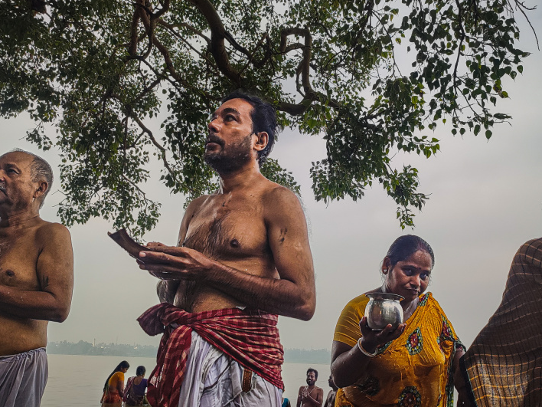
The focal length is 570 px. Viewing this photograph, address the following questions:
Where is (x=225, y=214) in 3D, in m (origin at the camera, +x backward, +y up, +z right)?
(-2.80, -0.06, -0.22)

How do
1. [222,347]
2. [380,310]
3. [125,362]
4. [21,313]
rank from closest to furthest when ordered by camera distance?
[222,347] < [380,310] < [21,313] < [125,362]

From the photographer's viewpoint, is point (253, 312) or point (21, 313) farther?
point (21, 313)

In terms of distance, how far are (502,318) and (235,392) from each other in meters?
1.78

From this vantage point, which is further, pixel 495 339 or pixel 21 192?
pixel 21 192

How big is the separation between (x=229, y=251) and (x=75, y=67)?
19.2 ft

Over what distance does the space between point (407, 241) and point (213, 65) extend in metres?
5.09

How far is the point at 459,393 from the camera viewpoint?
3.31 metres

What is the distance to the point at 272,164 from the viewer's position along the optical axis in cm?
870

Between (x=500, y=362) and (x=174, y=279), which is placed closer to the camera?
(x=174, y=279)

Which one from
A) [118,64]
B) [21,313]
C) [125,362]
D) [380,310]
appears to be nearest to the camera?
[380,310]

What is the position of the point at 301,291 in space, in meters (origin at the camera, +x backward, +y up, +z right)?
(-2.48, -0.39, 0.13)

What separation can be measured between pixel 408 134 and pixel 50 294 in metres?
4.13

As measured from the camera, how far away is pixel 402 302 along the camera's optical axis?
3828 mm

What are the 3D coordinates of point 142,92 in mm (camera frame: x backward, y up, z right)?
(-8436, 1623, -1873)

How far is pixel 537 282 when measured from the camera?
3177 mm

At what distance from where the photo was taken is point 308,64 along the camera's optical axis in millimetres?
7501

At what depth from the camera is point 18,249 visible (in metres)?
3.65

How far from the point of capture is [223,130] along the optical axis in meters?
2.96

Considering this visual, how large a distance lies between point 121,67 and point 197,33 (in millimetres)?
1238

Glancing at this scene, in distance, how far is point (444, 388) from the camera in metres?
3.66

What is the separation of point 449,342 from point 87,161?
20.2ft

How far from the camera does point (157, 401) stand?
2365 mm
